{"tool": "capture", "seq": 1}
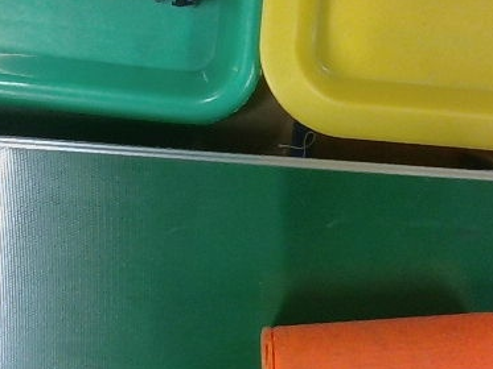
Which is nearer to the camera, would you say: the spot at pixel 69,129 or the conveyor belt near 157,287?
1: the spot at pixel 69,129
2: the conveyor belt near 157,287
2
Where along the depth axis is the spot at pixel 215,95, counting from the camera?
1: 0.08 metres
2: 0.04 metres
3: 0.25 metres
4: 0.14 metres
3
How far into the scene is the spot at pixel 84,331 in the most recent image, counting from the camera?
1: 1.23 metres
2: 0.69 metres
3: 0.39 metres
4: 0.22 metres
4
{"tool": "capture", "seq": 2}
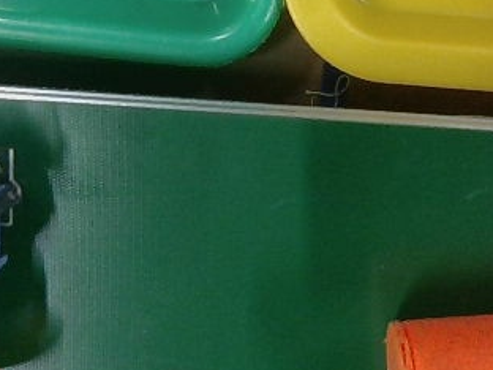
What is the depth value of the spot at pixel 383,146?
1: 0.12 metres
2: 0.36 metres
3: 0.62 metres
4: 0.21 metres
4
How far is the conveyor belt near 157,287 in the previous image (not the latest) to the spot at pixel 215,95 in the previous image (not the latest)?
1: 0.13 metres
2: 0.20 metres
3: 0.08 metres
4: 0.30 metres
3
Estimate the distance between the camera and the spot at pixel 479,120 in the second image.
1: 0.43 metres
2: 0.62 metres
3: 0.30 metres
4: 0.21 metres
4
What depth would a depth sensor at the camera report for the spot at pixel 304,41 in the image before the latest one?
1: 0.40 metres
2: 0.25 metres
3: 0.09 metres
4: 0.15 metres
2
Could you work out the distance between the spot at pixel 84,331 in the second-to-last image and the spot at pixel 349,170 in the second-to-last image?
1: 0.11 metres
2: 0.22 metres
1
